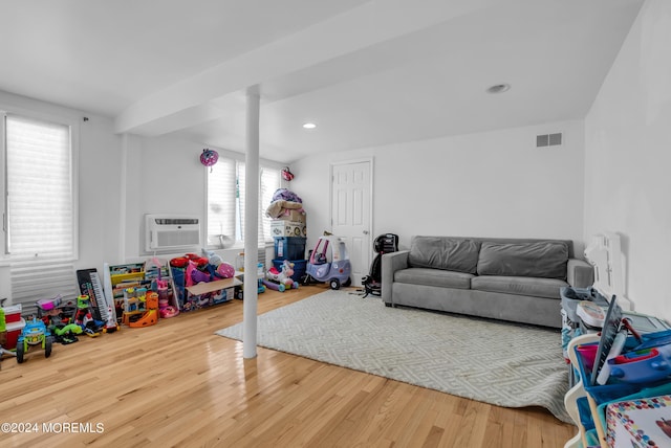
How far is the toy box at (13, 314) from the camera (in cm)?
276.4
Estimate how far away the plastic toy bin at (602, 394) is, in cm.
89.2
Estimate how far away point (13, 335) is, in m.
2.707
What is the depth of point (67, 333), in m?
2.959
